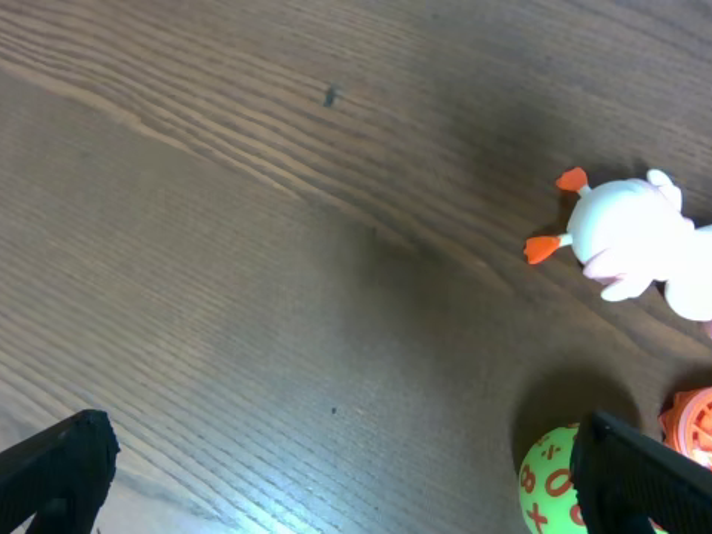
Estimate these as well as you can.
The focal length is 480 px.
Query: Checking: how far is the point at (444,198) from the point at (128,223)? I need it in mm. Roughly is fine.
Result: Around 199mm, point to point.
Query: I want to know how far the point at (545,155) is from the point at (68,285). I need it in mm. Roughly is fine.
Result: Approximately 306mm.
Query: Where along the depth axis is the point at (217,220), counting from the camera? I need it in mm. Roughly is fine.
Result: About 298mm.
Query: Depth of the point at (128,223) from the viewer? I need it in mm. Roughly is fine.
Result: Close to 300mm.
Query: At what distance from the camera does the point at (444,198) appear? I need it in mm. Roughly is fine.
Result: I'd estimate 296mm.
